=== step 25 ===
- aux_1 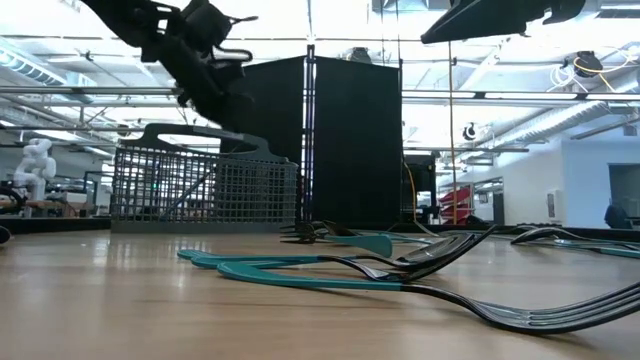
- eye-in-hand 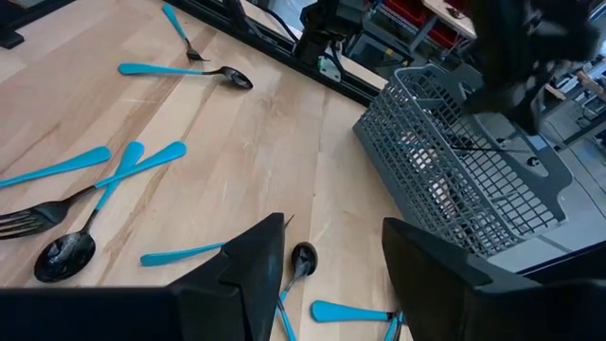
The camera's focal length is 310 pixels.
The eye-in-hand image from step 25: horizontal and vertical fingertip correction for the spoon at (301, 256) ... left 0.6 inches; down 6.2 inches
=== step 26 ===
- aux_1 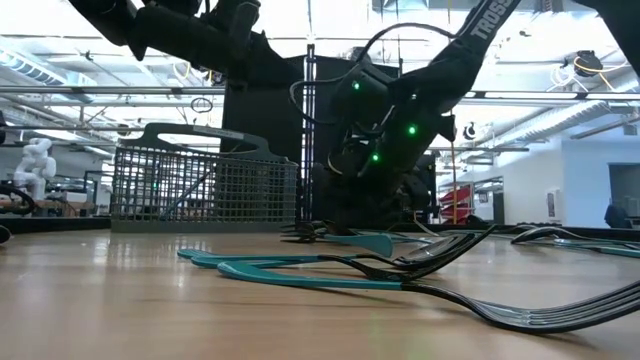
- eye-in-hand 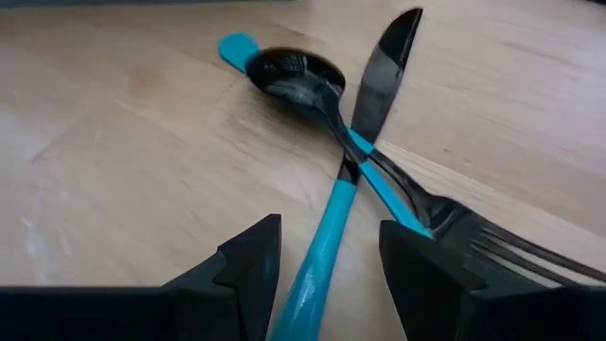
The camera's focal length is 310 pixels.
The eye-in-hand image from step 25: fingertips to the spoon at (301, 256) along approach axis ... 8.0 inches
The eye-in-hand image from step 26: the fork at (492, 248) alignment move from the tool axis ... right 2.4 inches; down 0.5 inches
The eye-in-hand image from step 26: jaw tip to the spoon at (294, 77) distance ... 3.0 inches
